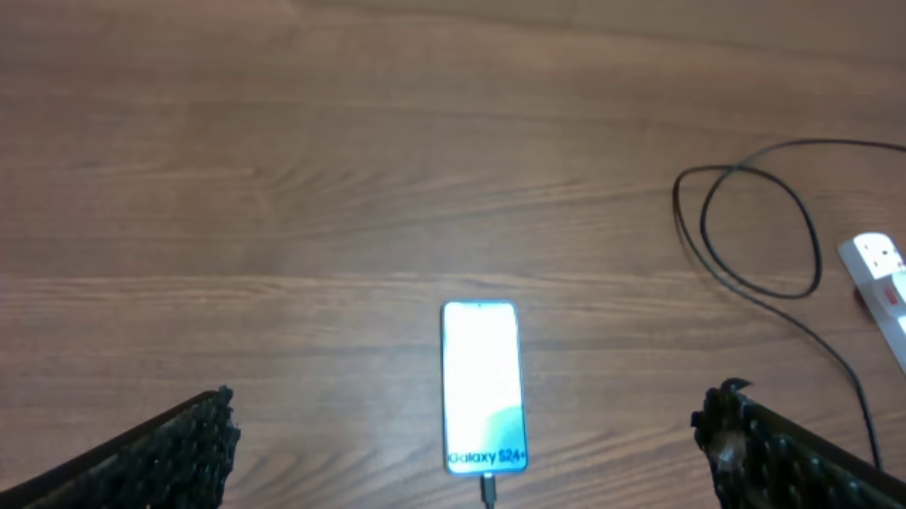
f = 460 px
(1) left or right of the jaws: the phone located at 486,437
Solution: right
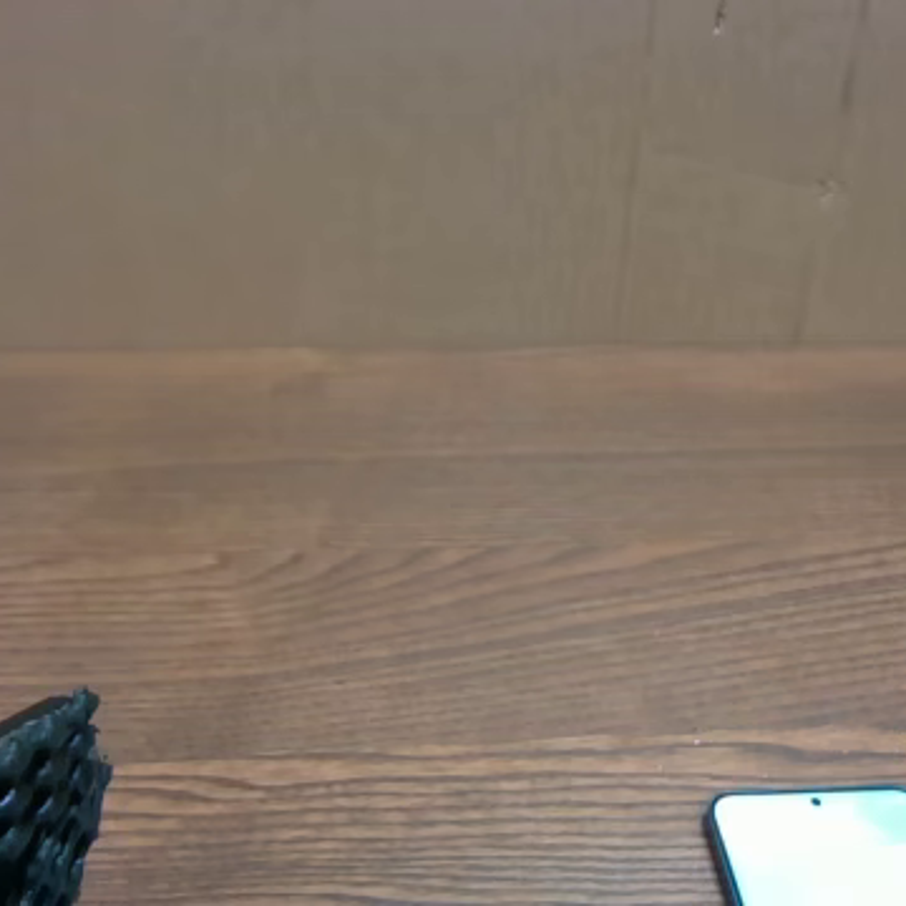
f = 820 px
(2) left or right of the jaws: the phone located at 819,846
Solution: right
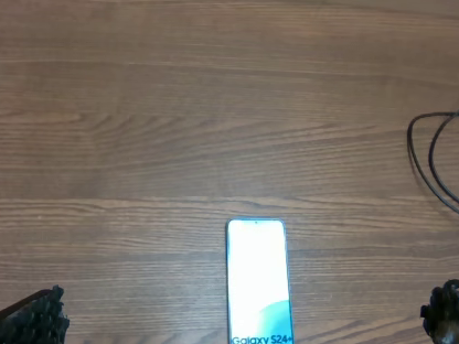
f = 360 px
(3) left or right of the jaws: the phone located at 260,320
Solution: right
